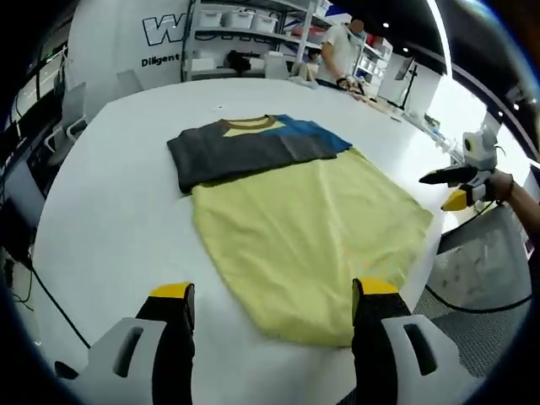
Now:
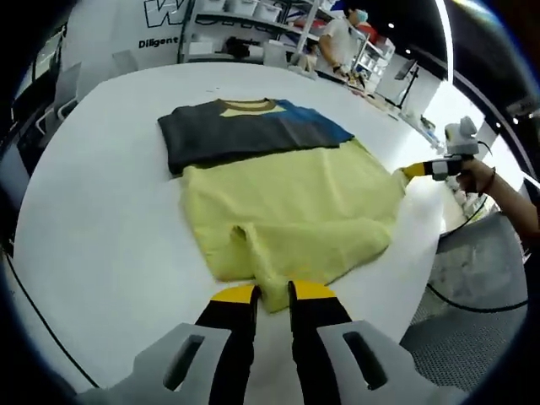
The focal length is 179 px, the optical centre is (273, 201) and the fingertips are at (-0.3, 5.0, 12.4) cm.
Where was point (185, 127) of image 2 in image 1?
[191, 150]
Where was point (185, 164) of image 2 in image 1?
[193, 184]
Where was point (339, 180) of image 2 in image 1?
[337, 190]
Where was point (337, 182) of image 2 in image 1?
[335, 192]
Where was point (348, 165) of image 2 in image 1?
[346, 174]
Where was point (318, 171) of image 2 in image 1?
[316, 183]
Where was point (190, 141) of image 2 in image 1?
[197, 162]
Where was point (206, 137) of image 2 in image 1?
[211, 158]
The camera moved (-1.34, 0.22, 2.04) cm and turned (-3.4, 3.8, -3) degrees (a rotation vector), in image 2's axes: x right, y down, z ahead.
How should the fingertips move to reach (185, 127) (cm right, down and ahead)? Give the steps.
Same point in image 1: (191, 150)
Lens distortion: too large to triangulate
Depth by eye ~ 21.9 cm
Right of the camera ~ -12.7 cm
Down from the camera ~ -10.7 cm
From the fingertips = (right, down, depth) - fingertips = (-12.7, -10.7, 21.9) - (-0.3, 5.0, 12.4) = (-12.4, -15.7, 9.5) cm
Between the fingers? no
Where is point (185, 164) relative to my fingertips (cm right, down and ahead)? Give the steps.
Same point in image 1: (193, 184)
Lens distortion: small
Without the rotation = (193, 184) rotated by (3.4, -3.8, 3) degrees = (179, 168)
Disparity in x = 179 - 185 = -6 px, too small to triangulate
Depth by eye ~ 17.2 cm
Right of the camera ~ -9.5 cm
Down from the camera ~ -4.0 cm
From the fingertips = (right, down, depth) - fingertips = (-9.5, -4.0, 17.2) - (-0.3, 5.0, 12.4) = (-9.2, -9.0, 4.8) cm
Between the fingers? no
